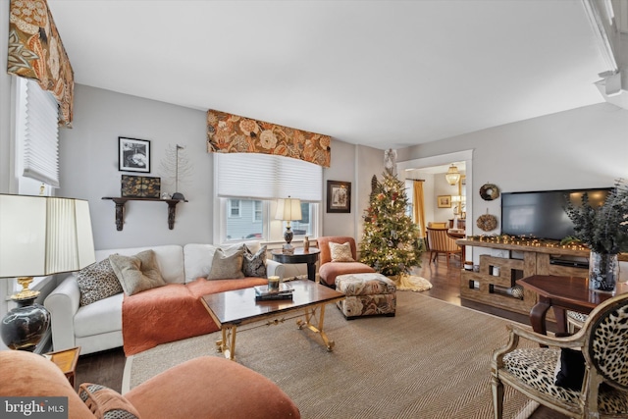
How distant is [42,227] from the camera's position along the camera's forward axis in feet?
3.23

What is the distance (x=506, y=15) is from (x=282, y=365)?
120 inches

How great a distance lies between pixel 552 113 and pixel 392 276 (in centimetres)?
328

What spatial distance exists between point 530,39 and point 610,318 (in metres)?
2.08

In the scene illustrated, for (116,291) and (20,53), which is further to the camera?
(116,291)

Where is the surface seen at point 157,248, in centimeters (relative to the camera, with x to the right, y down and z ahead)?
(-183, 46, 311)

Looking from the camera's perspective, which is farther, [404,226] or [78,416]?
[404,226]

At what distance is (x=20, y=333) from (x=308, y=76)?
2691 millimetres

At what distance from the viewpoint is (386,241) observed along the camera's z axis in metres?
4.69

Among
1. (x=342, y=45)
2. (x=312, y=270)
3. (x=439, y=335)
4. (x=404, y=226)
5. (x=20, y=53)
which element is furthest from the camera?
(x=404, y=226)

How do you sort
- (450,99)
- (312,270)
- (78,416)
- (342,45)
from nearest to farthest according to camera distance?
(78,416)
(342,45)
(450,99)
(312,270)

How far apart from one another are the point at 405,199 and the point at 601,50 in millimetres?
3058

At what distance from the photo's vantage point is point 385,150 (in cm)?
571

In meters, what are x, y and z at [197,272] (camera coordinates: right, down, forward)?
(-1.41, 0.76, 3.24)

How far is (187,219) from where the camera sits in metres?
3.52

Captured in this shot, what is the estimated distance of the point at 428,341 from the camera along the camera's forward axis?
254cm

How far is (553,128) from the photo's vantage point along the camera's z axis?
364 cm

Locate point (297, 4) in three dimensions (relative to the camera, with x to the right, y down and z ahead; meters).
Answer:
(-0.11, -1.35, 1.75)

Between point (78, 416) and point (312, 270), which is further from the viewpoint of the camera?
point (312, 270)

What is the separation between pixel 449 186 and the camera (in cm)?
827

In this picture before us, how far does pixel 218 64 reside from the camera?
2469 millimetres

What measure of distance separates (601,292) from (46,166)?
4.34m

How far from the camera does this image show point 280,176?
431 centimetres
